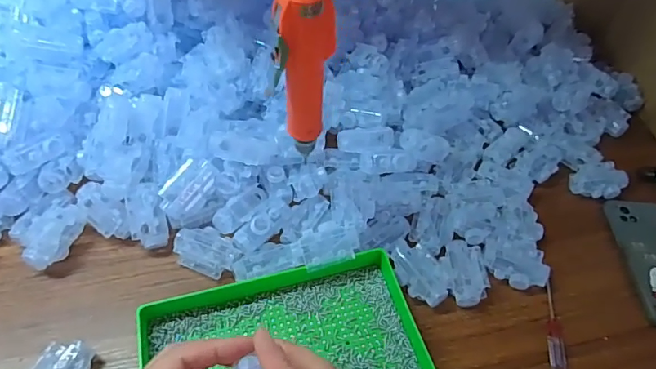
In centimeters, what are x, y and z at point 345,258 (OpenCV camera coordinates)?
(1.8, 7.5, 45.9)

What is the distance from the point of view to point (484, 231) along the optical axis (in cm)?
50.5

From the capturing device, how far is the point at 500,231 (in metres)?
0.51

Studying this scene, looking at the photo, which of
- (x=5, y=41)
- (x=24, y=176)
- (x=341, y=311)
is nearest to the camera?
(x=341, y=311)

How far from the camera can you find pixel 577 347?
1.448 feet

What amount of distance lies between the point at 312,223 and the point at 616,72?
537 millimetres

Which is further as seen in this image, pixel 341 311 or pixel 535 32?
pixel 535 32

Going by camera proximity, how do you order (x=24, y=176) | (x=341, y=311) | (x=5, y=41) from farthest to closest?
(x=5, y=41) → (x=24, y=176) → (x=341, y=311)

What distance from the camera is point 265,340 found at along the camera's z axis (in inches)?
9.91

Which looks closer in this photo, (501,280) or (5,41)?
(501,280)

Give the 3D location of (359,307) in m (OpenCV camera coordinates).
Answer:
(0.033, 0.124, 0.458)

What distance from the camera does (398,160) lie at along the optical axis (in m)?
0.54

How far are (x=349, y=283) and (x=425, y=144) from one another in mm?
189

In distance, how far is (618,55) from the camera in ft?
2.26

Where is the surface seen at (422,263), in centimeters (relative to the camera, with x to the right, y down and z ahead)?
(10.3, 8.5, 48.4)

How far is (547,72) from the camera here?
64.0 cm

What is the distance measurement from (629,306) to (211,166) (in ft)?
1.58

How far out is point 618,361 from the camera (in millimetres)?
436

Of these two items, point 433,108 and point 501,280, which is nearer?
point 501,280

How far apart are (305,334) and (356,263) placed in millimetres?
87

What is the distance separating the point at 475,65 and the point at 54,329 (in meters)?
0.62

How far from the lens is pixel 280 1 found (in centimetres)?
33.1

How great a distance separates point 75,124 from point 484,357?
1.707ft
